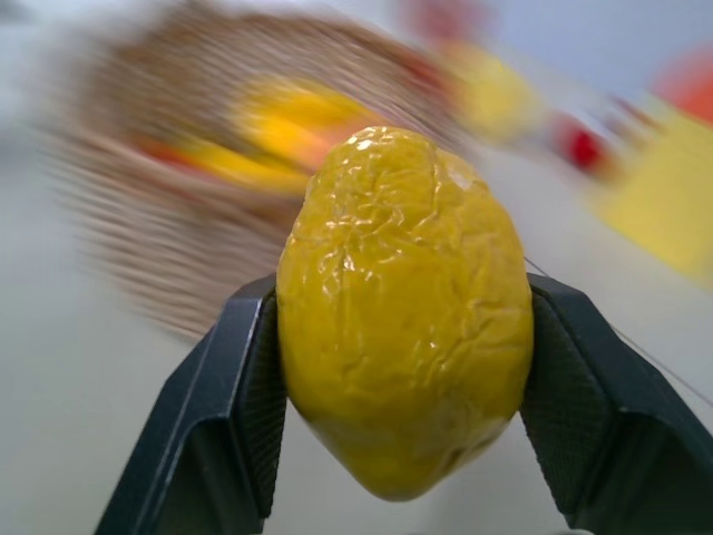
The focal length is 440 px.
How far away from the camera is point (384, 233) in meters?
0.072

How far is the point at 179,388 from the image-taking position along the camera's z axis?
6.3 cm

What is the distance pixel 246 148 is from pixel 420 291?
224mm

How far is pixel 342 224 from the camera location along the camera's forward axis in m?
0.075

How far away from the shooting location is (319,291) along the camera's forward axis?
0.071 metres

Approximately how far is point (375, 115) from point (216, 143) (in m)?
0.102

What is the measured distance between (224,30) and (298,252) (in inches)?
9.55

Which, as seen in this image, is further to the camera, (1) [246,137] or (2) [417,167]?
(1) [246,137]

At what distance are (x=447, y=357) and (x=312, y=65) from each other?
264 mm

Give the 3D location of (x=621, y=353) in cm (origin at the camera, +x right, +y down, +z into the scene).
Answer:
(4.0, 1.3, 6.4)

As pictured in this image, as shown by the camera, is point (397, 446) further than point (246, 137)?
No

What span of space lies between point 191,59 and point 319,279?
0.804 feet

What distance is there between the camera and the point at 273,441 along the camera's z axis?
7.3 cm

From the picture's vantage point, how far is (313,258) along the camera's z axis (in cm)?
7.4

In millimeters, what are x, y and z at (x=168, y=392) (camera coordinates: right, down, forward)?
(-26, 18, 63)

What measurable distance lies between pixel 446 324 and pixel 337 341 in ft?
0.055

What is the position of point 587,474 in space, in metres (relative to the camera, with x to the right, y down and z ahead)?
(0.034, 0.030, 0.063)

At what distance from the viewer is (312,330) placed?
0.229 feet

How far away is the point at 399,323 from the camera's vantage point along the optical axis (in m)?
0.066

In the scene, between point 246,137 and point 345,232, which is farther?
point 246,137

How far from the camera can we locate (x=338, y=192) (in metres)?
0.081
